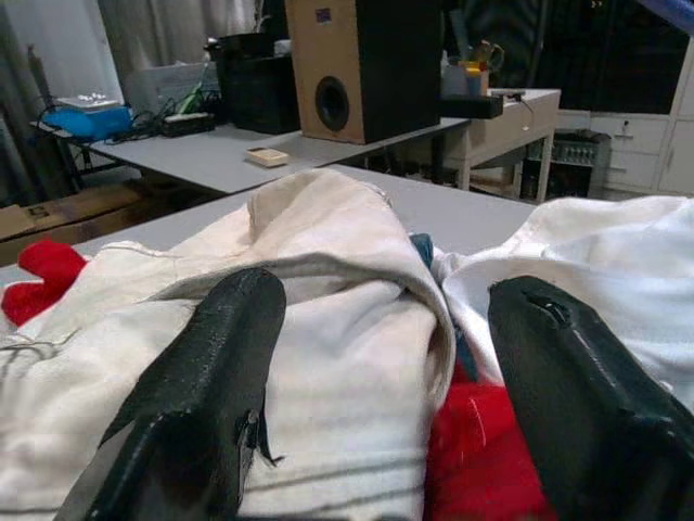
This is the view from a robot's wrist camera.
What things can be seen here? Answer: Gripper fingers, crumpled clothes, tables, a speaker, cables, cabinets
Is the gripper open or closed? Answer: The gripper is open.
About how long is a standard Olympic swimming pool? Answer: 50 metres
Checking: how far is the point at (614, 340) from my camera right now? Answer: Roughly 72 mm from the viewpoint.
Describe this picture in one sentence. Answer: Two black gripper fingers reach over a pile of white, cream and red cloth on a grey table, with a cluttered room behind.
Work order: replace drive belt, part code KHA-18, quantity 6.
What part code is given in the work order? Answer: KHA-18
